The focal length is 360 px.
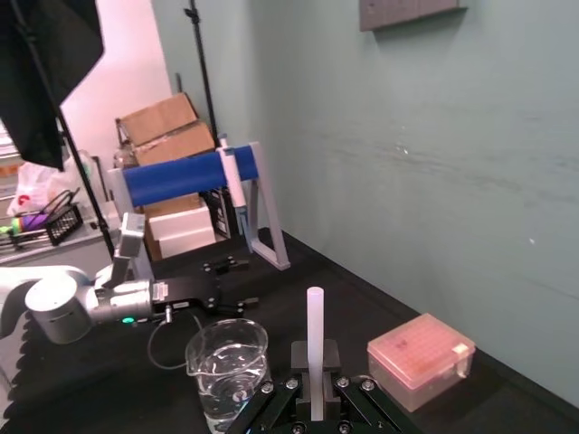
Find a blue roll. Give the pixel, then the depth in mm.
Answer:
(176, 177), 667 mm

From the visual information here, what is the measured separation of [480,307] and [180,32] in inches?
82.35

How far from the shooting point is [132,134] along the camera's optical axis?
68.22 inches

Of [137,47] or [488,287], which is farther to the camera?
[137,47]

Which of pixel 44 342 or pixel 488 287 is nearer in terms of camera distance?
pixel 44 342

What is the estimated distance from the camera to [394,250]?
3.379 feet

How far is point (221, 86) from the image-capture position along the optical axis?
1755 millimetres

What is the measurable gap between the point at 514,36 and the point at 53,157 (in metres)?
1.307

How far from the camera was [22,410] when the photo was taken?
495 millimetres

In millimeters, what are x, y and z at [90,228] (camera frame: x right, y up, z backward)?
(-744, -20, -1304)

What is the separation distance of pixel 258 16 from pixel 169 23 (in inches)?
46.79

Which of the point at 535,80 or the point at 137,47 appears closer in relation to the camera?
the point at 535,80

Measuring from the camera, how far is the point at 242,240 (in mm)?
960

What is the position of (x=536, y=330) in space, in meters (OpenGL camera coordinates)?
(0.504, -0.224, -0.732)

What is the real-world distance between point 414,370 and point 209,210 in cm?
170.2

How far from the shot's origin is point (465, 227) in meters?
0.806

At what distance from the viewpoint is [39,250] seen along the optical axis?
1.170 meters

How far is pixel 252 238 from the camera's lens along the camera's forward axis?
89.8 centimetres
